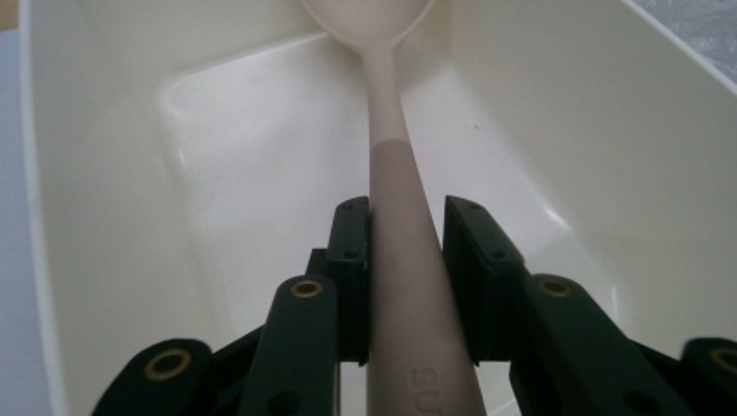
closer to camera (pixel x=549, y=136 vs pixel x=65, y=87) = Pixel x=65, y=87
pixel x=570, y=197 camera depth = 194 mm
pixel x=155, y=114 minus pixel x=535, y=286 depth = 154 mm
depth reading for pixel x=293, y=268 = 186 mm
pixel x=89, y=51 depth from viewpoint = 164 mm
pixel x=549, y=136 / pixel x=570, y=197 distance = 33 mm
